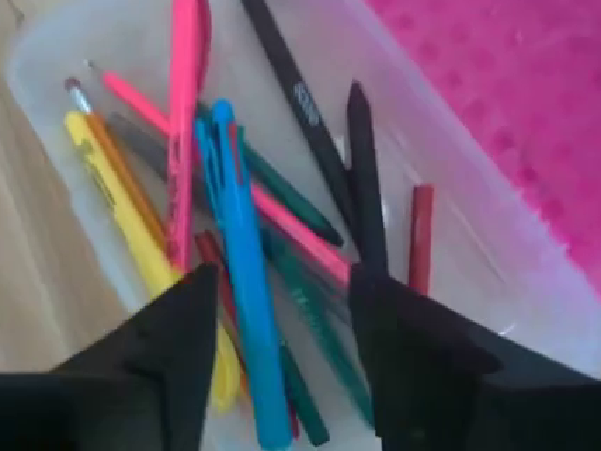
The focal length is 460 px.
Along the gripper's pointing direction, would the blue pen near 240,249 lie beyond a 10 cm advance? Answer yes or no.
no

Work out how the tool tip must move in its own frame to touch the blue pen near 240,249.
It's 1.1 cm to the left, 2.1 cm down and 6.0 cm forward.

